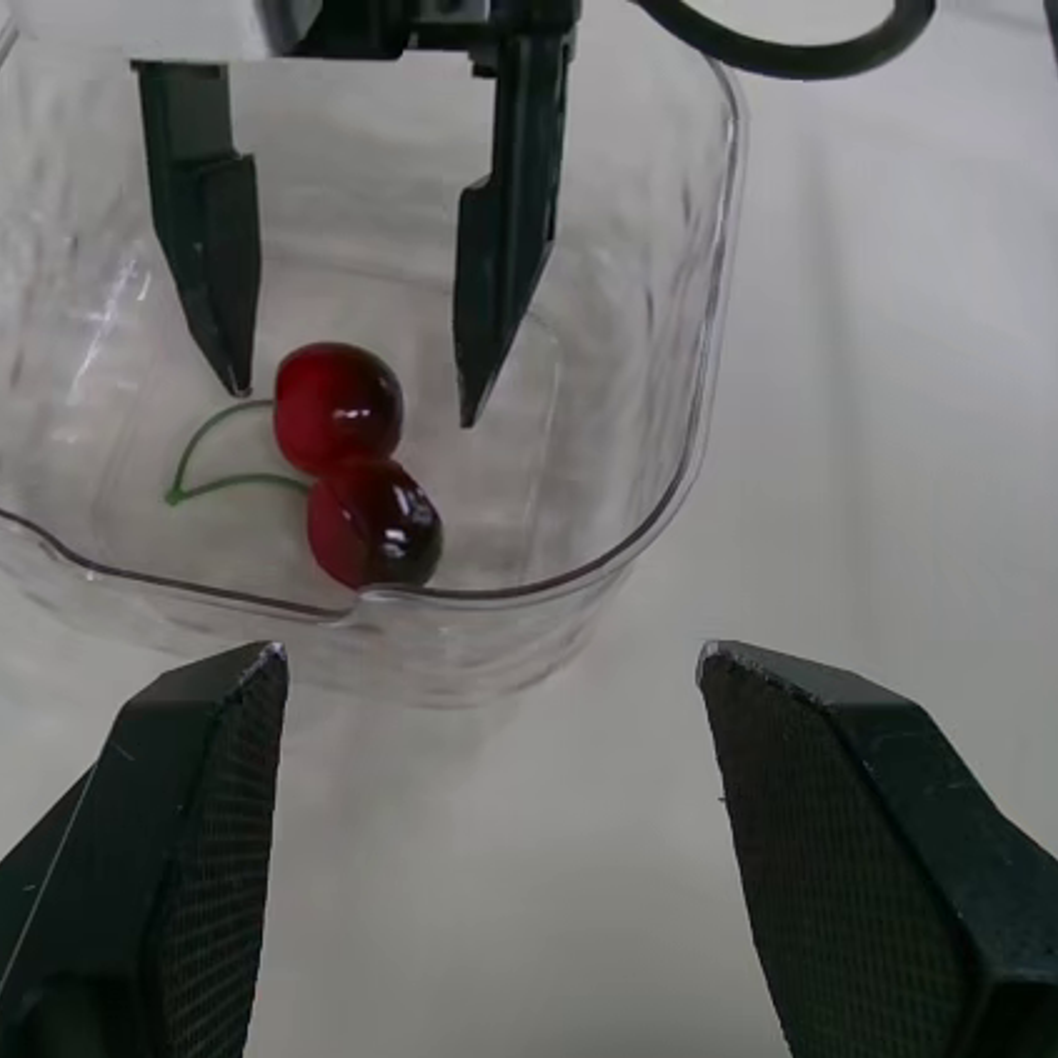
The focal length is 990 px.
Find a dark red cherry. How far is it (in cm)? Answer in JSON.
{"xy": [371, 518], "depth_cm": 21.2}
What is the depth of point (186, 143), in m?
0.19
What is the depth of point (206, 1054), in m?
0.07
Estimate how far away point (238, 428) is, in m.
0.25
